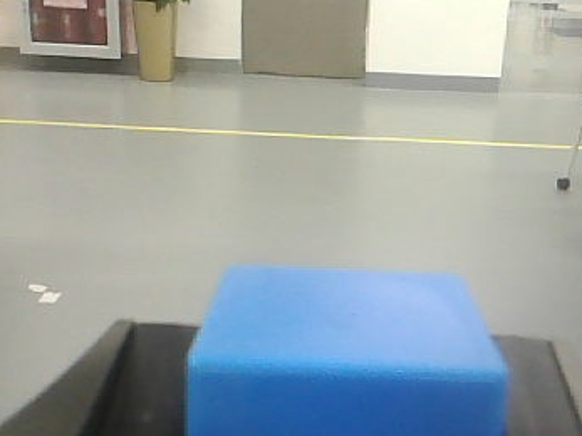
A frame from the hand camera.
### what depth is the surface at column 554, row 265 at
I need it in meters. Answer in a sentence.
In this image, the depth of the surface at column 554, row 265 is roughly 2.71 metres.

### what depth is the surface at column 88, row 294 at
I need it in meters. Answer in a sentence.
In this image, the depth of the surface at column 88, row 294 is roughly 2.40 metres.

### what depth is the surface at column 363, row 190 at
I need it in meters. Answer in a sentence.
In this image, the depth of the surface at column 363, row 190 is roughly 3.34 metres.

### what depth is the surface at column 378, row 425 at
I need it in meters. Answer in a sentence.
In this image, the depth of the surface at column 378, row 425 is roughly 0.08 metres.

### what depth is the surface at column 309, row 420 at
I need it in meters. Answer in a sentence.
In this image, the depth of the surface at column 309, row 420 is roughly 0.08 metres.

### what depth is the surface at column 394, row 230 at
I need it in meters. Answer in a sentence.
In this image, the depth of the surface at column 394, row 230 is roughly 2.95 metres.

